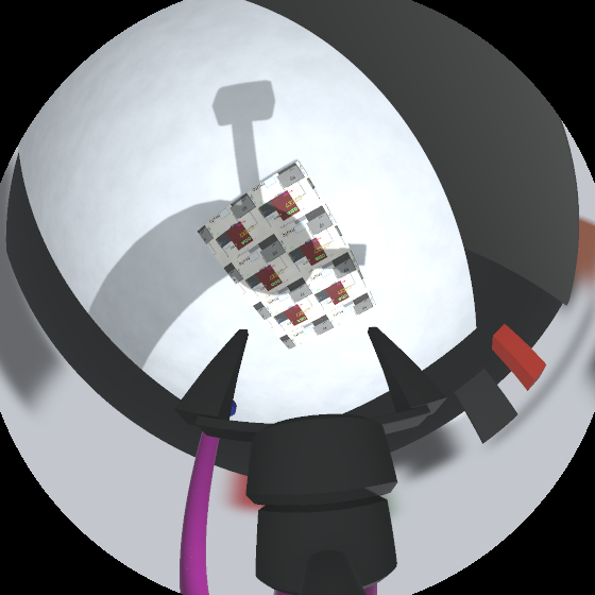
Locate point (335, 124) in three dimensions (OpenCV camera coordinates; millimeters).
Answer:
(48, -221, 183)

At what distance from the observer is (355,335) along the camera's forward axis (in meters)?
0.329

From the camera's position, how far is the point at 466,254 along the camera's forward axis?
3.630ft

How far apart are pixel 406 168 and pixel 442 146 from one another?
1.172 ft

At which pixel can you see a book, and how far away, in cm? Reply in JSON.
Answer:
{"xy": [289, 257], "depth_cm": 25.0}

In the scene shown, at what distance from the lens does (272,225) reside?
0.231 meters

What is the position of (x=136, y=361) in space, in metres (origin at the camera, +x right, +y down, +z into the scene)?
(-0.403, 0.161, 0.363)

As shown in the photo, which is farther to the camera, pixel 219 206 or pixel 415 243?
pixel 415 243

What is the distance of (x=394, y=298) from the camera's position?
0.298 metres

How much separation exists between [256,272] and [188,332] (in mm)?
183

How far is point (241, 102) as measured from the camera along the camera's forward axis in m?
0.162

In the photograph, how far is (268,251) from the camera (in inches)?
9.67

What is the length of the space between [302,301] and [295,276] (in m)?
0.038

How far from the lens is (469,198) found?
14.62 inches

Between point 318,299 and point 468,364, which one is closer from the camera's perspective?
point 318,299

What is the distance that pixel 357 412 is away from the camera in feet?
6.294

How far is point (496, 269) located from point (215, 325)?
85.82 inches

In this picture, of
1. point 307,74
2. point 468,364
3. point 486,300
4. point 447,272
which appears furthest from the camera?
point 468,364
